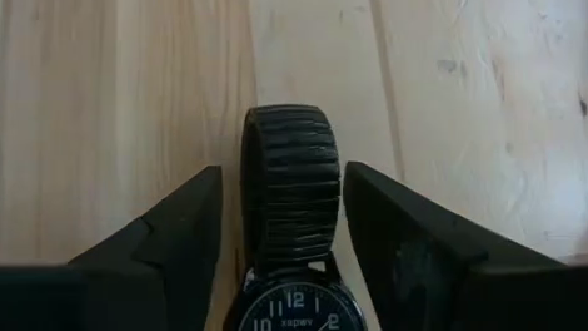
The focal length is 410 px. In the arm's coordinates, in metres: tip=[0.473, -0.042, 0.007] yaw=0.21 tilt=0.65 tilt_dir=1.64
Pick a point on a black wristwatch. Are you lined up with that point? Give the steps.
Black wristwatch: pixel (288, 181)
Where the gripper would land if lowered vertically: (287, 180)
Offset right in the picture ≈ -0.001 m
Offset up in the picture ≈ -0.002 m
Picture right, in the arm's axes = (cos(yaw), sin(yaw)) = (cos(0.21), sin(0.21)) = (0.978, 0.208)
Picture up, in the arm's axes = (-sin(yaw), cos(yaw)) = (-0.208, 0.978)
Move = offset right × picture right + offset up × picture up = -0.001 × (0.978, 0.208) + (-0.002) × (-0.208, 0.978) = (-0.001, -0.002) m
Goal = tip + move = (0.473, -0.042) + (-0.001, -0.002) = (0.472, -0.044) m
Distance to move = √((-0.001)² + (-0.002)²) = 0.002 m
Lined up (within 0.02 m)? 0.002 < 0.02, so yes
